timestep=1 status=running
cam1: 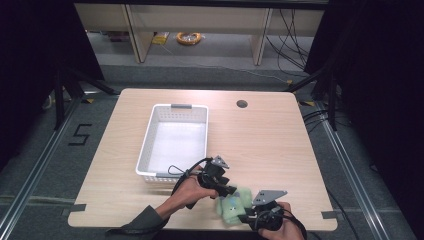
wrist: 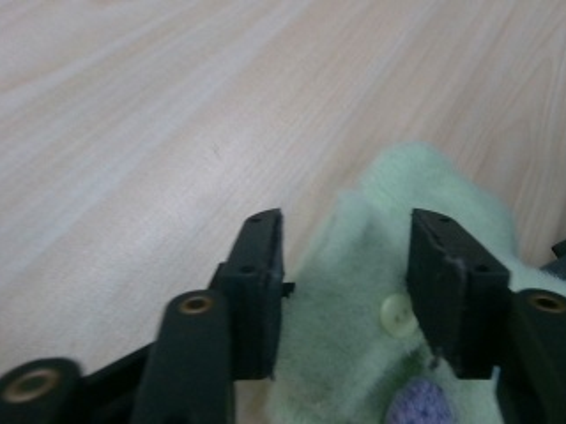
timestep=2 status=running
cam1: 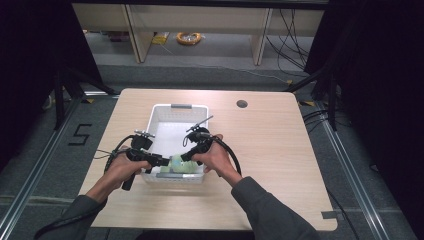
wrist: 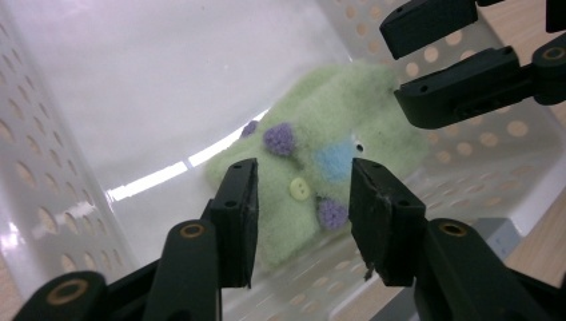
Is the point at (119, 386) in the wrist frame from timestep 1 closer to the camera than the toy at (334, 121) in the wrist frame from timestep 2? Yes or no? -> Yes.
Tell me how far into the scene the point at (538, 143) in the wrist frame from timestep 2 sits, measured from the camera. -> 14.6cm.
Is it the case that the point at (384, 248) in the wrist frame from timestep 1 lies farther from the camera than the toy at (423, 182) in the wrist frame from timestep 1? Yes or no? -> No.
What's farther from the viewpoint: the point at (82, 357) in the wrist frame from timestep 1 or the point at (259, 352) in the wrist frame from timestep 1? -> The point at (82, 357) in the wrist frame from timestep 1.
